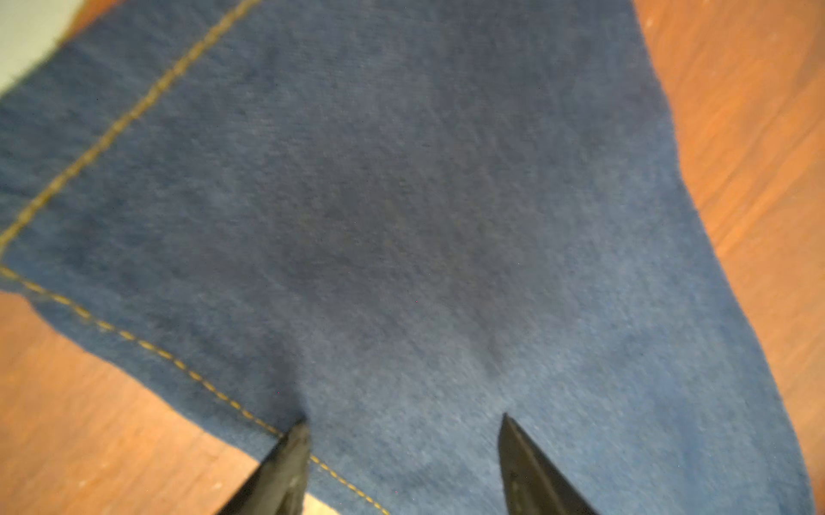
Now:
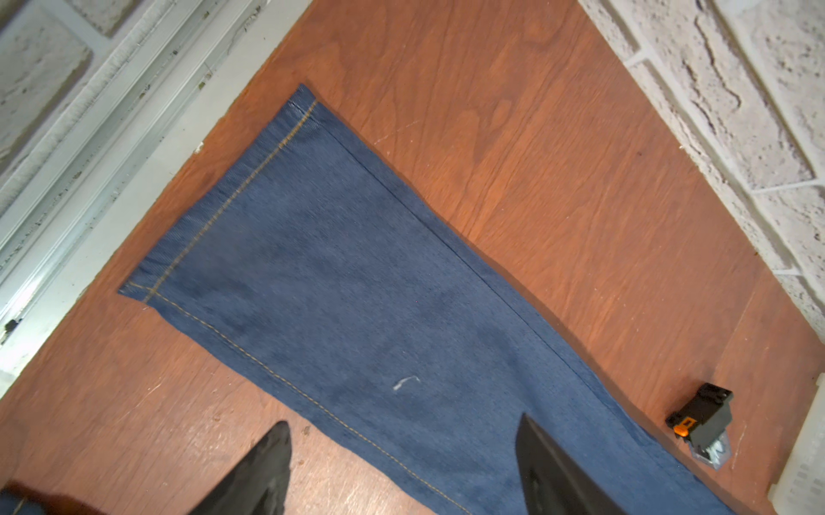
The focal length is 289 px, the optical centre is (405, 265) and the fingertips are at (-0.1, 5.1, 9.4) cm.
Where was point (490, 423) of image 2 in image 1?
out of view
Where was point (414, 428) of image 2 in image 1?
out of view
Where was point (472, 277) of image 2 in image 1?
[704, 319]
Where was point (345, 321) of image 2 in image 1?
[451, 367]
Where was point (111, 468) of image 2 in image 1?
out of view
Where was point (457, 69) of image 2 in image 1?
out of view
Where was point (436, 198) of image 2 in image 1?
[699, 153]
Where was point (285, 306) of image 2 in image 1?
[339, 326]
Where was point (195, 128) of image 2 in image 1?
out of view
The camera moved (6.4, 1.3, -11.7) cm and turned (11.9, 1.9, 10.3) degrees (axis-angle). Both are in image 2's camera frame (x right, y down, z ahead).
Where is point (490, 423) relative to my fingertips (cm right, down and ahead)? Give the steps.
Same point in image 1: out of view, so can't triangulate
Estimated depth ≈ 25.0 cm
Right of the camera ≈ 7.4 cm
Down from the camera ≈ 12.8 cm
Offset = (right, down, depth) - fingertips = (7.4, 12.8, 25.0) - (-0.1, 5.1, 9.4) = (7.5, 7.7, 15.6) cm
Between the fingers? no
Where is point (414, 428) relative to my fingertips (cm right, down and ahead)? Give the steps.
Same point in image 1: out of view, so can't triangulate
Estimated depth ≈ 23.0 cm
Right of the camera ≈ 0.7 cm
Down from the camera ≈ 12.1 cm
Offset = (right, down, depth) - fingertips = (0.7, 12.1, 23.0) - (-0.1, 5.1, 9.4) = (0.8, 7.0, 13.6) cm
Between the fingers? no
